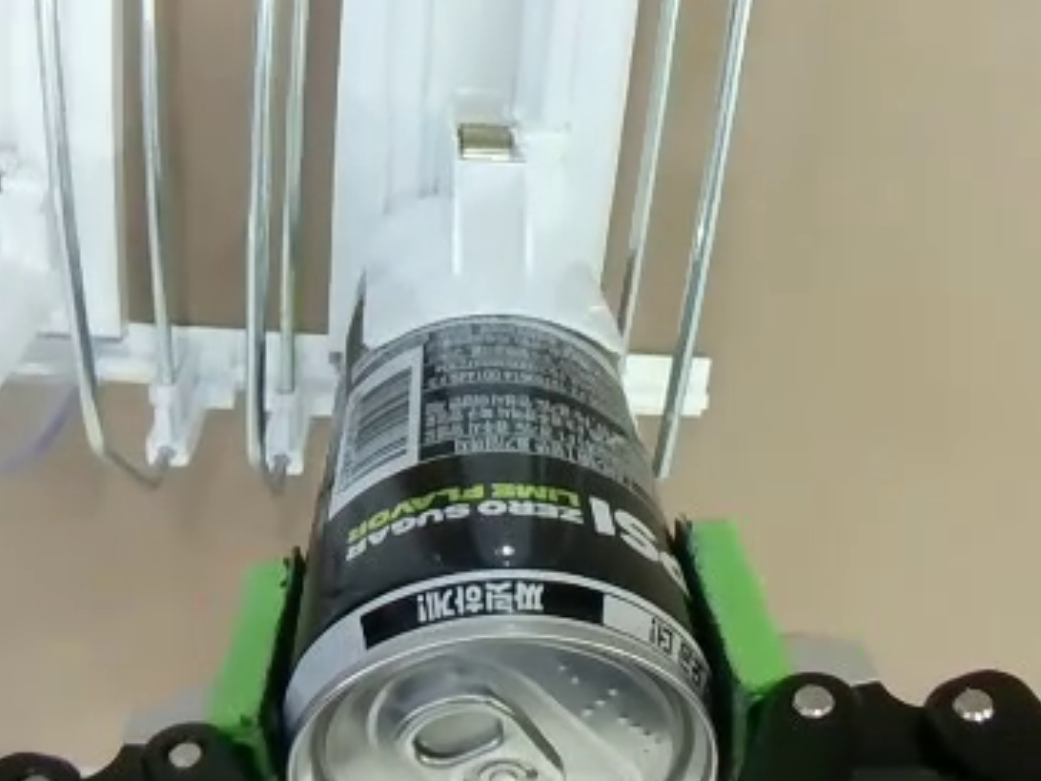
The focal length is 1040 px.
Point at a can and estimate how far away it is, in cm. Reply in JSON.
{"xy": [499, 728], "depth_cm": 11.1}
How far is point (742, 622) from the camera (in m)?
0.116
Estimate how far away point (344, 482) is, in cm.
14.2
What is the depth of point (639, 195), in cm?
24.0
